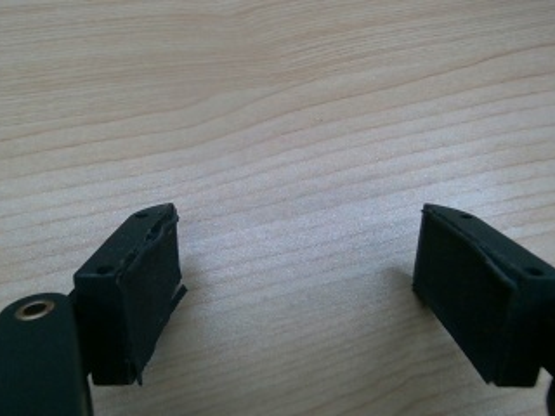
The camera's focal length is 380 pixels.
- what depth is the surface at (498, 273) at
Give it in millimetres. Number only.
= 67
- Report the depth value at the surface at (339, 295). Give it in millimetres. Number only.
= 107
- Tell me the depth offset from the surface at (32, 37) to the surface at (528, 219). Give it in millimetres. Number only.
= -36
